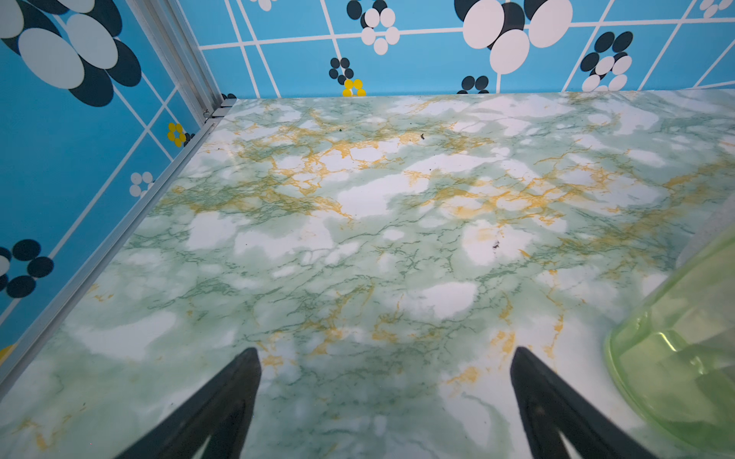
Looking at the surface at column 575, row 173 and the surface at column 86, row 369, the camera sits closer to the surface at column 86, row 369.
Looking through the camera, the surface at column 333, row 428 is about 0.142 m away.
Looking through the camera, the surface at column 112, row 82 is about 0.291 m away.
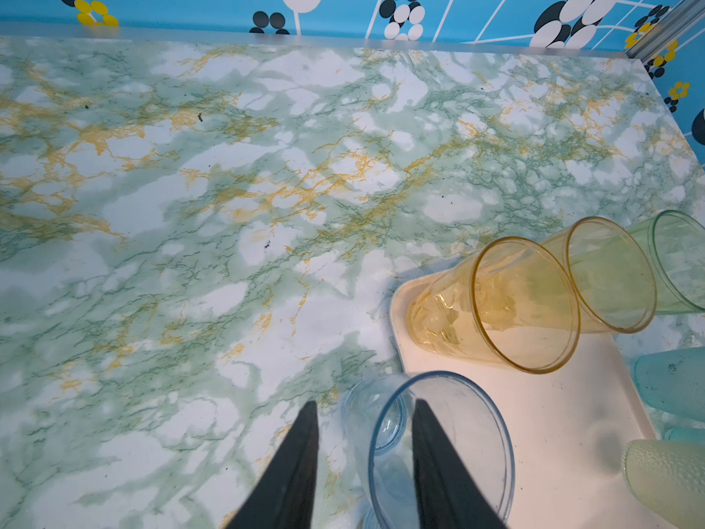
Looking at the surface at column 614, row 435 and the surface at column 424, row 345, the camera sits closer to the surface at column 424, row 345.
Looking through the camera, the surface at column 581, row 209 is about 0.430 m away.
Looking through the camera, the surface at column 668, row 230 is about 0.266 m away.
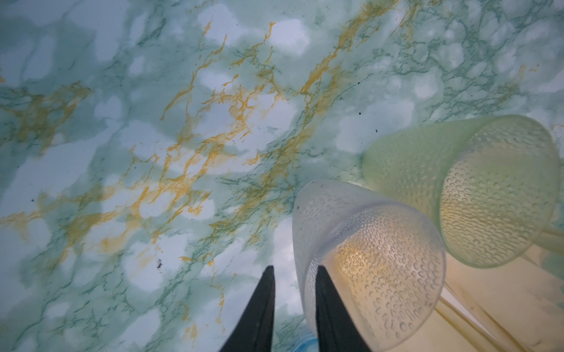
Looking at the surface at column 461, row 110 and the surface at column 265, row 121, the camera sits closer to the surface at column 265, row 121.
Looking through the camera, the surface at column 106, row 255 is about 0.165 m away.
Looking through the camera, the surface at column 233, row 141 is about 0.170 m away.
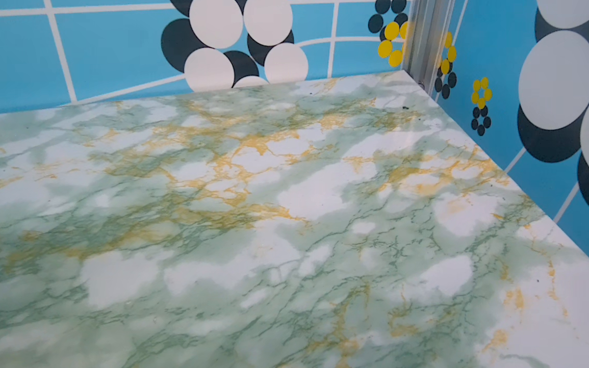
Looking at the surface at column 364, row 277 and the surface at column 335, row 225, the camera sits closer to the surface at column 364, row 277.
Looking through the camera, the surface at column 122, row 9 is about 0.396 m away.
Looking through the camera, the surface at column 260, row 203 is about 0.278 m away.
